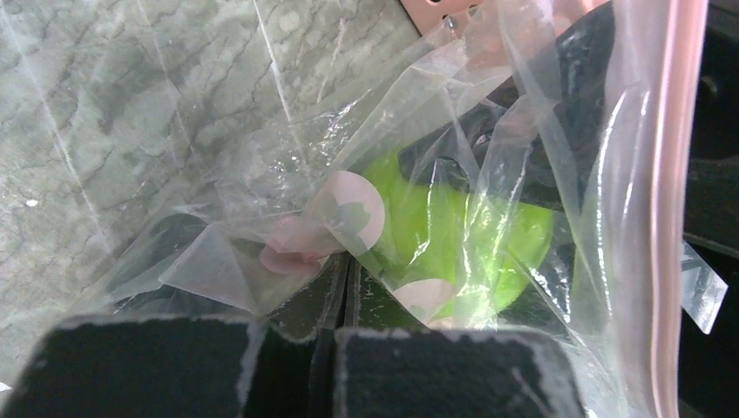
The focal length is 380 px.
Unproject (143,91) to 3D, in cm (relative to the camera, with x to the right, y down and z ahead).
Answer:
(-7.5, -4.0, 12.5)

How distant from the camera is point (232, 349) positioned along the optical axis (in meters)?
0.032

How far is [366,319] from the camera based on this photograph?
3.16 inches

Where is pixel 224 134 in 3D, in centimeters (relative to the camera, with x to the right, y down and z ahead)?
(-5.5, -2.9, 14.2)

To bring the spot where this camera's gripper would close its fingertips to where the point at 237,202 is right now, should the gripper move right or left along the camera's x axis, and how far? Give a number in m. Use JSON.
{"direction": "left", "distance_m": 0.046}

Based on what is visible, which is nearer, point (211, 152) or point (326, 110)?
point (211, 152)

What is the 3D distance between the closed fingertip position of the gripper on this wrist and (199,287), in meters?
0.060

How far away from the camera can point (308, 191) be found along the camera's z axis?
6.66 inches

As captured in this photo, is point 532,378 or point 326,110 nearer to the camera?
point 532,378

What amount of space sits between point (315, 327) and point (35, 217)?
9.9cm

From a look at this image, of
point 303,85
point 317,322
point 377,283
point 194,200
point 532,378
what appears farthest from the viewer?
point 303,85

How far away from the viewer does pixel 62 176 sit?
4.51 inches

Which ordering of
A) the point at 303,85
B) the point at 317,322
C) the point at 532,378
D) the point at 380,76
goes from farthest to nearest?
the point at 380,76, the point at 303,85, the point at 317,322, the point at 532,378

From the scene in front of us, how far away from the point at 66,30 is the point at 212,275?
0.091m

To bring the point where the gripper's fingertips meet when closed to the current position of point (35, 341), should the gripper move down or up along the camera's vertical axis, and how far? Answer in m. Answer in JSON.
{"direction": "down", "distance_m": 0.023}

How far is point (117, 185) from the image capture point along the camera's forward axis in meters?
0.123

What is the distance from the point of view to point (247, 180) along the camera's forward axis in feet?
0.495

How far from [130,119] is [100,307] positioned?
6.3cm

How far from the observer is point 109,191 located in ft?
0.401

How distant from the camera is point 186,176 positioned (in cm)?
13.6

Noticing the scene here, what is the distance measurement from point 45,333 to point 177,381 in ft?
0.404

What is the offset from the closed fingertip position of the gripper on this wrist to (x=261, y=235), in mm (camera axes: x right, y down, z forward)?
(-38, -8, 4)

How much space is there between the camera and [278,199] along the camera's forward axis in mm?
160

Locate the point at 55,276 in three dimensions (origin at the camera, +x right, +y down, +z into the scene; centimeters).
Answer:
(-9.8, 2.0, 11.6)

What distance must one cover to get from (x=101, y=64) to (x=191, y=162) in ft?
0.130

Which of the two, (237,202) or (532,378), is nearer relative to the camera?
(532,378)
